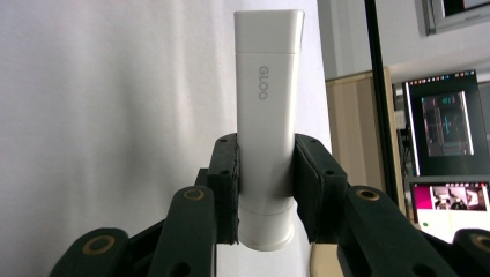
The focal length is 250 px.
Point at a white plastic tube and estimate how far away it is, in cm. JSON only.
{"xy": [267, 29], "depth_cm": 7.3}
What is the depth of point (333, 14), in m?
1.416
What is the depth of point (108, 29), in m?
0.099
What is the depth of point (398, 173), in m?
1.125
